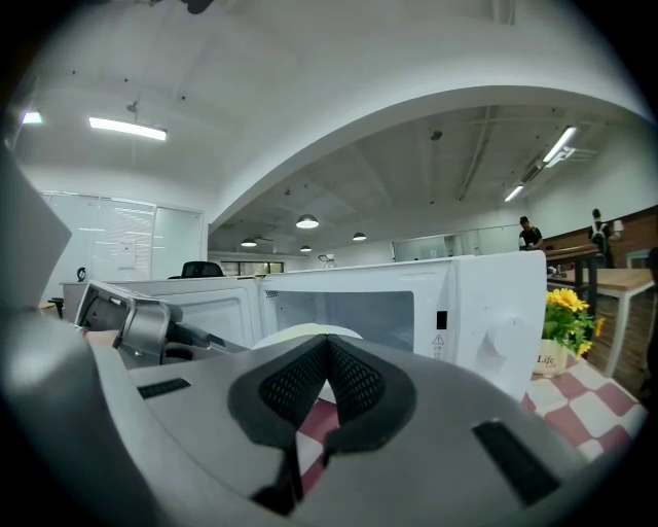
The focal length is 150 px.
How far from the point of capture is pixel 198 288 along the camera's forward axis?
0.21m

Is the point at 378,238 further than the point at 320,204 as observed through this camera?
Yes

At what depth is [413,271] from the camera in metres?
0.16

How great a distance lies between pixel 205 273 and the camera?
948mm

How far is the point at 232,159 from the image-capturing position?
7.257 feet

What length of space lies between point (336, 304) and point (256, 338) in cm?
28.3

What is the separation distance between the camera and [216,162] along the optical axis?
2439 millimetres

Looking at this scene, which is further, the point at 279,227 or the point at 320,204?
the point at 279,227

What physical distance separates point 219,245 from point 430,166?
20.346 feet

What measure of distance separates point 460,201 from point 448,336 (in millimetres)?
6139

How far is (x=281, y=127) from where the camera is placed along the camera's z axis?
57.98 inches

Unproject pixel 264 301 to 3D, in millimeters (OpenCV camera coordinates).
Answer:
(-137, 80, 304)

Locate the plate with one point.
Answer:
[297,334]

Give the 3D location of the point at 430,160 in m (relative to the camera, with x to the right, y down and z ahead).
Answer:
(2.155, -2.218, 2.658)

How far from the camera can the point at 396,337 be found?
0.39m

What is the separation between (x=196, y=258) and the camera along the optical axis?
88.78 inches

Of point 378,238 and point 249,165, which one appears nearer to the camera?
point 249,165

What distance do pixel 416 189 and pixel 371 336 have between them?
15.495 feet
